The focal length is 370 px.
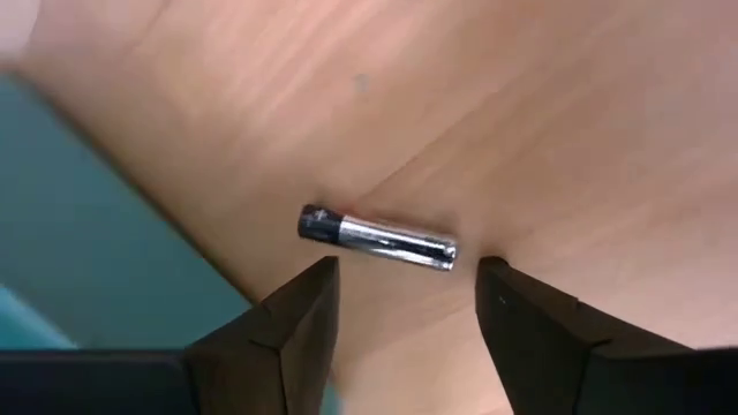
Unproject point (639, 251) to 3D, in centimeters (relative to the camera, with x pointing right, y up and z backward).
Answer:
(6.3, -1.0, -8.7)

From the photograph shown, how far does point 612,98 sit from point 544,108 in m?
0.01

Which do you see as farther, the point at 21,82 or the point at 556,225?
the point at 21,82

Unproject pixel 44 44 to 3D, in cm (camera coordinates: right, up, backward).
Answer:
(-9.7, 4.9, -10.9)

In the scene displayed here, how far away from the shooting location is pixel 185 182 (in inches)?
4.77

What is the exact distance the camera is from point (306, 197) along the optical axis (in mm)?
109

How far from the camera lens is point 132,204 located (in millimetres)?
114

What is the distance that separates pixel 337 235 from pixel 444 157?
3.6 cm

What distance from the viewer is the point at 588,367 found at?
0.06m

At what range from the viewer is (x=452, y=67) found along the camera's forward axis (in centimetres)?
7.9

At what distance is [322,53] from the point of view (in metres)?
0.09

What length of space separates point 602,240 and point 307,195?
0.08 meters

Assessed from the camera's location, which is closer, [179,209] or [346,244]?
[346,244]

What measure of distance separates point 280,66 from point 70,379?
0.07 metres

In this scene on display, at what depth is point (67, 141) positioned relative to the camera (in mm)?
110

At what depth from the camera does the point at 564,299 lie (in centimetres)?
7.7

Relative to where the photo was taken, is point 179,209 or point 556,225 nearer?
point 556,225

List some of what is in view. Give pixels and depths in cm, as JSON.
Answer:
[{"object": "shiny metallic battery", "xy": [378, 238], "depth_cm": 10.1}]
